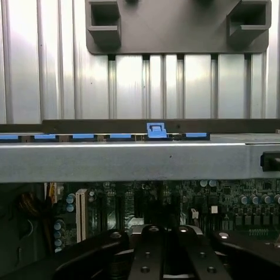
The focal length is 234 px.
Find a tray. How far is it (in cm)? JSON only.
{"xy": [177, 25], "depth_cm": 26.4}
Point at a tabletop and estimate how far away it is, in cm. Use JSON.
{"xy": [31, 66], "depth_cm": 26.7}
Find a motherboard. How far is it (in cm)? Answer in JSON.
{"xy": [227, 200], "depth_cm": 26.1}
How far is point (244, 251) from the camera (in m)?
0.090
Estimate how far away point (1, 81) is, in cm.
26.6
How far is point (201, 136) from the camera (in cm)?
12.6
